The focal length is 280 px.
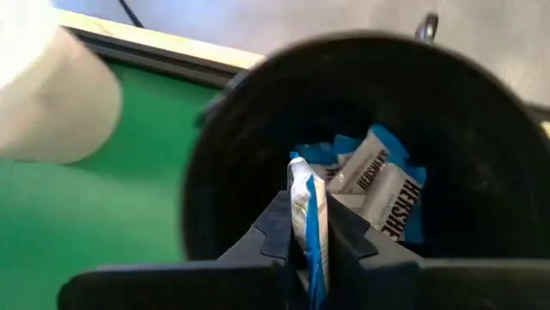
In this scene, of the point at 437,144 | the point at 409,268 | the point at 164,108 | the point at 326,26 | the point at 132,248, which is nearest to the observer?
the point at 409,268

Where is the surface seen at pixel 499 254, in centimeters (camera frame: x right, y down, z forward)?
(9.7, 4.4, 12.2)

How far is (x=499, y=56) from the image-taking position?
1.07 meters

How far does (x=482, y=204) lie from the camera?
13.3cm

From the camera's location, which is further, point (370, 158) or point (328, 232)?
point (370, 158)

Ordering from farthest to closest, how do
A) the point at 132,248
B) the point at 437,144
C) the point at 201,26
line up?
the point at 201,26 > the point at 132,248 > the point at 437,144

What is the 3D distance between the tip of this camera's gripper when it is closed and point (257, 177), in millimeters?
67

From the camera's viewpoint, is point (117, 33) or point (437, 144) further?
point (117, 33)

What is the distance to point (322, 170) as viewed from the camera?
0.20m

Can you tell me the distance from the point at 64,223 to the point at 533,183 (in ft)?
1.11

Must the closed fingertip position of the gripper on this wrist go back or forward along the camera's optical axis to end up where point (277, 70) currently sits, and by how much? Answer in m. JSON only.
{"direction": "forward", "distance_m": 0.022}

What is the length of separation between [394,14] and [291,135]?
1.24 metres

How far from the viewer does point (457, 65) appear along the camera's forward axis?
11.7 cm

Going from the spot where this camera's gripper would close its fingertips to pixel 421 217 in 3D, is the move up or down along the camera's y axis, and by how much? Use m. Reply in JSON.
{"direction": "down", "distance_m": 0.021}

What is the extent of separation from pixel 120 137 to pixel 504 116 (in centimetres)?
29.0

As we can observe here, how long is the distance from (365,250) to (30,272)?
32.3 centimetres

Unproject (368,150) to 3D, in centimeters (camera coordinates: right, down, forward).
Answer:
(5.9, -0.3, 18.6)

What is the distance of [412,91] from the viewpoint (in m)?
0.14

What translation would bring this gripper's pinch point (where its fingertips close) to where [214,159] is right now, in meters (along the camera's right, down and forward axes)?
(-0.042, -0.016, 0.025)

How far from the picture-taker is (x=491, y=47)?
42.50 inches

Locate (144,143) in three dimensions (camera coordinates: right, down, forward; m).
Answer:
(-0.127, -0.011, 0.262)

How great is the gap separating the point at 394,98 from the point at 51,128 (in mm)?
240

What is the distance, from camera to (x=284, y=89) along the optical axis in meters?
0.15

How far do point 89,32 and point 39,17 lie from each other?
0.352ft

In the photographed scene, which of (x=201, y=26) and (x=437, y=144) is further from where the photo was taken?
(x=201, y=26)

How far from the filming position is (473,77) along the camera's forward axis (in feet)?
0.38

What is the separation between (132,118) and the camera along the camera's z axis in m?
0.27
